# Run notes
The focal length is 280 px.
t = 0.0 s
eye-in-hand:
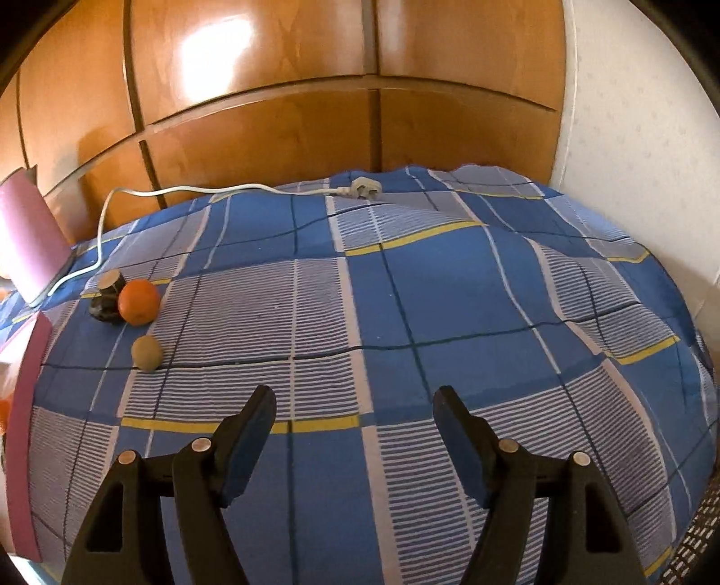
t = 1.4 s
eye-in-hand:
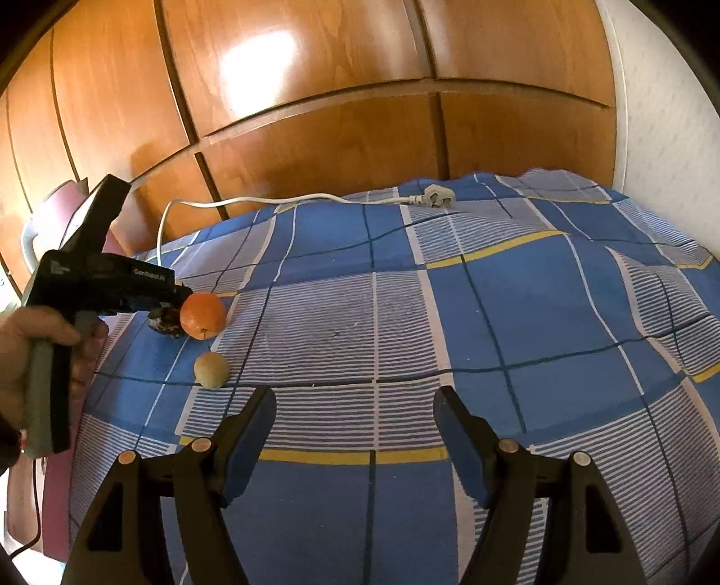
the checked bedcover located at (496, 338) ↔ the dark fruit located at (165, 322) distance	0.26 metres
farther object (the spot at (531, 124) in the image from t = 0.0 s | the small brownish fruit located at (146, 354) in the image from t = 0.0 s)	the spot at (531, 124) in the image from t = 0.0 s
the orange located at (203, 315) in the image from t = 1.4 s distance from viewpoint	0.20 metres
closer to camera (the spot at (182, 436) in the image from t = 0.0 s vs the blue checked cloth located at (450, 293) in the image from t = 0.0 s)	the spot at (182, 436) in the image from t = 0.0 s
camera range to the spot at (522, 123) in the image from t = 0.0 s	0.35 metres
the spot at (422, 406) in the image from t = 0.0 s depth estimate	0.14 metres
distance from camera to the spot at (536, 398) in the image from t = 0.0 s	0.14 metres
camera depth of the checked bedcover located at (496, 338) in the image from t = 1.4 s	0.16 metres
